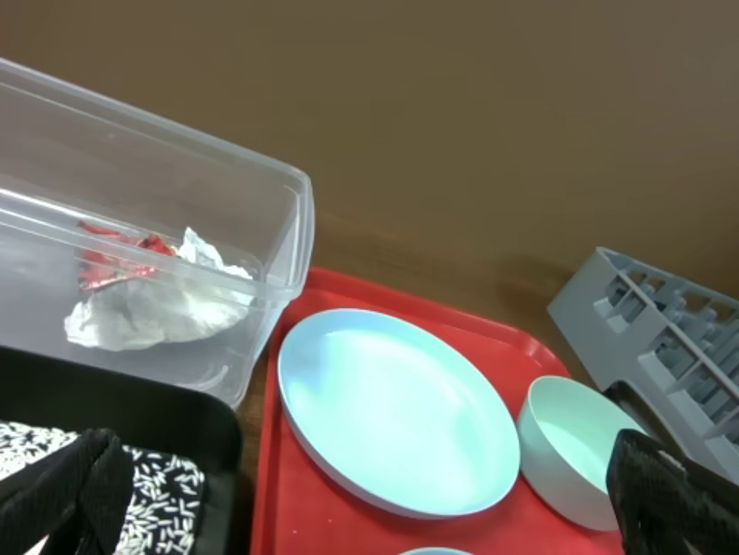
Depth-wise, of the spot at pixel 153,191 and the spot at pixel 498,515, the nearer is the spot at pixel 498,515.
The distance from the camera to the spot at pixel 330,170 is 60 cm.
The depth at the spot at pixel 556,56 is 56 cm.
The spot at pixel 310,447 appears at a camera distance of 29 cm.
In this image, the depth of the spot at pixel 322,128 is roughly 57 cm.
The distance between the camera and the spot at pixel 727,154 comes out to 64 cm.
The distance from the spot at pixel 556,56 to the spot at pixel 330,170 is 29 cm.
